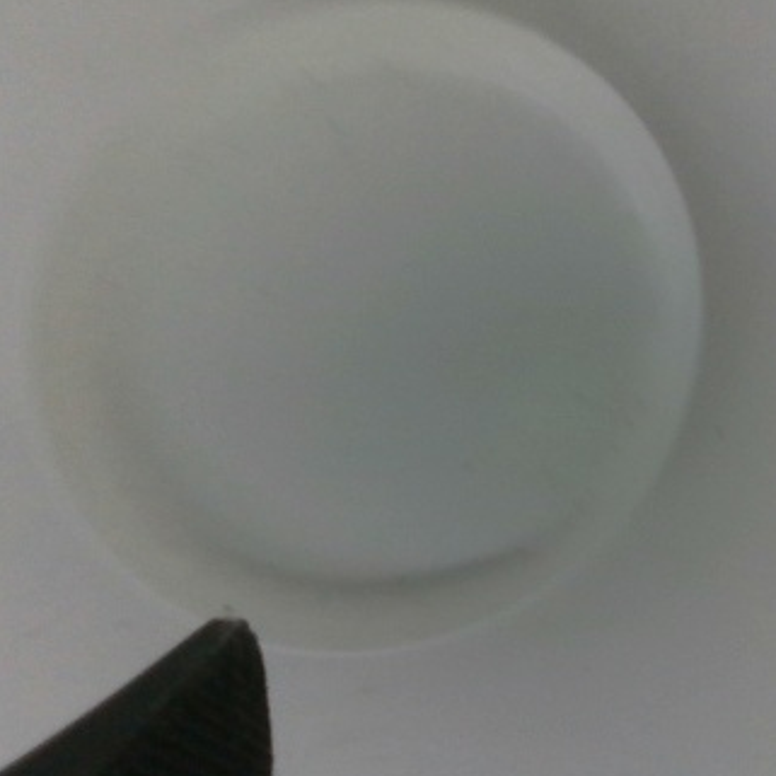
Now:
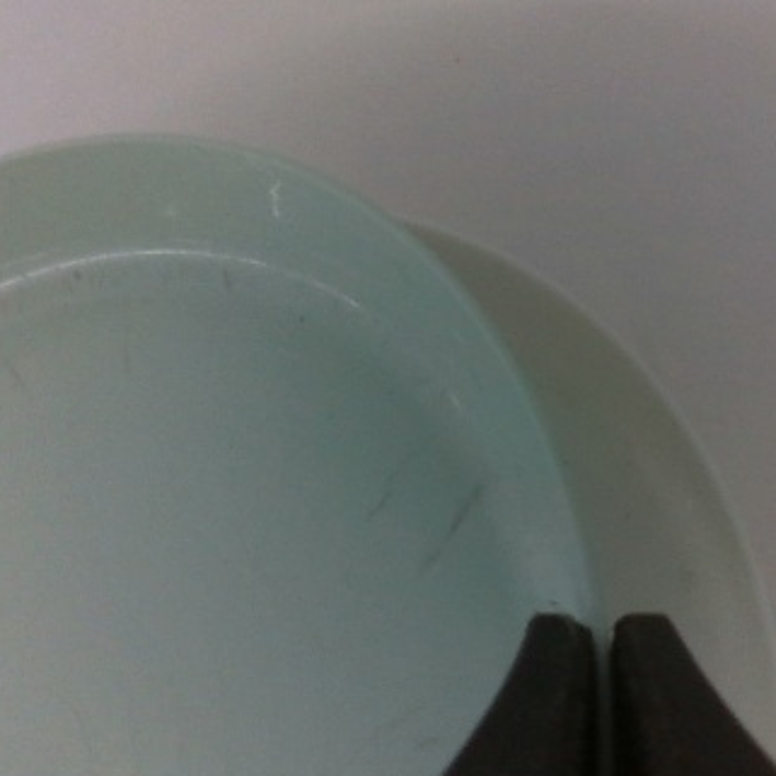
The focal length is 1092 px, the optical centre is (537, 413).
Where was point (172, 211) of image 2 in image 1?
out of view
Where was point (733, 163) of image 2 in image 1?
out of view
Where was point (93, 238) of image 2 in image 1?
out of view
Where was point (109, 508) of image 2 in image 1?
out of view
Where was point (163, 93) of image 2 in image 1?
out of view
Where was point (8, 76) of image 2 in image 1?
out of view
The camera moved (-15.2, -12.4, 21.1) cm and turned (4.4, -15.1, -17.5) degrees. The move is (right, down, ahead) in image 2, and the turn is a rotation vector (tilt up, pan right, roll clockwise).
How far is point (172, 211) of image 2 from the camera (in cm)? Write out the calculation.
Same point in image 1: out of view, so can't triangulate
Depth ≈ 18.0 cm
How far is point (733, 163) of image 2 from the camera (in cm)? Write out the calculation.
Same point in image 1: out of view, so can't triangulate
Depth ≈ 20.2 cm
